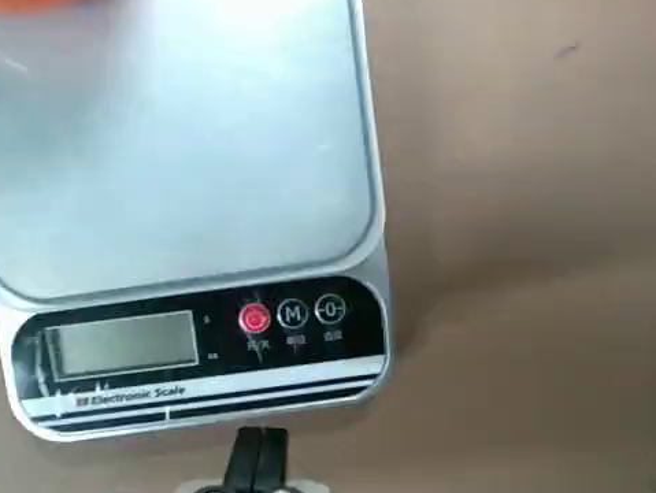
the scale at pixel [160, 125] range from camera: 0.18 meters
lens-to-spot at [548, 249] distance: 0.24 meters
the spot at [525, 458] depth estimate: 0.24 meters
true distance the spot at [529, 229] to the scale at pixel [160, 125]: 0.16 meters
measured depth of the spot at [175, 193]: 0.18 meters
